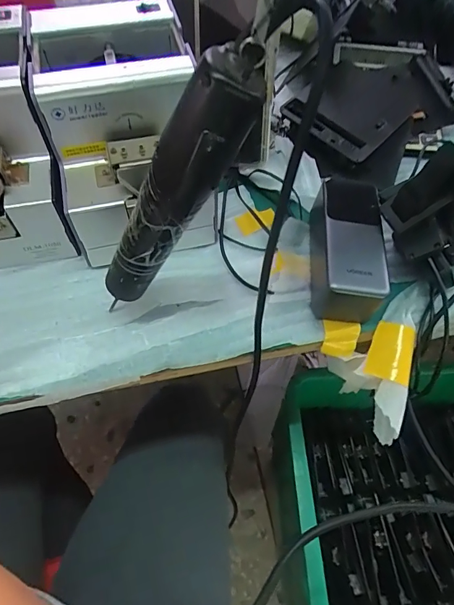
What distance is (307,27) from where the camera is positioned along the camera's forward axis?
0.550m

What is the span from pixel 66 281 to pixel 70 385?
0.335 ft

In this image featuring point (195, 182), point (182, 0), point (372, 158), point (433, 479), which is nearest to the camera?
point (195, 182)

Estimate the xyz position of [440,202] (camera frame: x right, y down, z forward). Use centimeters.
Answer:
(17.7, -8.3, 34.0)

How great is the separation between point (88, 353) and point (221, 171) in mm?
205

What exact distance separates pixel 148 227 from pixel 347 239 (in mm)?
183

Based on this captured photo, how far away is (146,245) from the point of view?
27.6 centimetres

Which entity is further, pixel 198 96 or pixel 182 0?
pixel 182 0

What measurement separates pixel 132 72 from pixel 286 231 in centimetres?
18.2

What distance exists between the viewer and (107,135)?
0.340 m

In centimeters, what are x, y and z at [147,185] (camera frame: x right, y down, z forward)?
(-4.8, -7.0, 24.8)

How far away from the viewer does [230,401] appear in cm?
104.1

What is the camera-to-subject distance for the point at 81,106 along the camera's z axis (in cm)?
30.7

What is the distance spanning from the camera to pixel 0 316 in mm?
368

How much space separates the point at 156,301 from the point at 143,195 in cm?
12.4

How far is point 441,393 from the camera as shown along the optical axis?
26.09 inches

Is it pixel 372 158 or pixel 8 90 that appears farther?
pixel 372 158

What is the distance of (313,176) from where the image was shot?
1.401 ft

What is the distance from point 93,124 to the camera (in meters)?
0.329

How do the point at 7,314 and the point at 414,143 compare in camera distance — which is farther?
the point at 414,143

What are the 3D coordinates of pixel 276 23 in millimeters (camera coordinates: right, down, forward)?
(21, -121, 179)

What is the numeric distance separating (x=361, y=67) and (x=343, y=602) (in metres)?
0.707

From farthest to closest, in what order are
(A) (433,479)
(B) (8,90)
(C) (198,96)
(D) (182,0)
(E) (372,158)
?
(A) (433,479) > (E) (372,158) > (D) (182,0) > (B) (8,90) > (C) (198,96)
